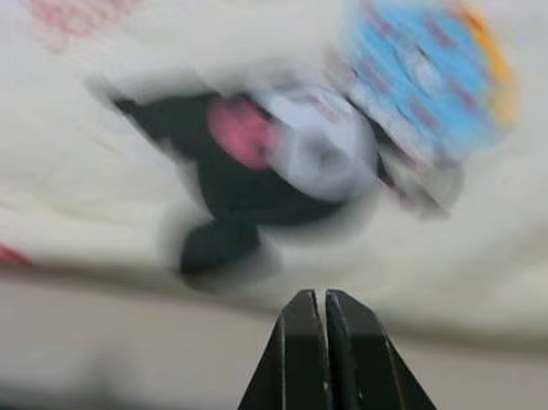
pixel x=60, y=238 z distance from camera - 36.7 cm
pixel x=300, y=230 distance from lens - 35.2 cm
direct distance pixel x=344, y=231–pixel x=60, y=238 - 19.9 cm
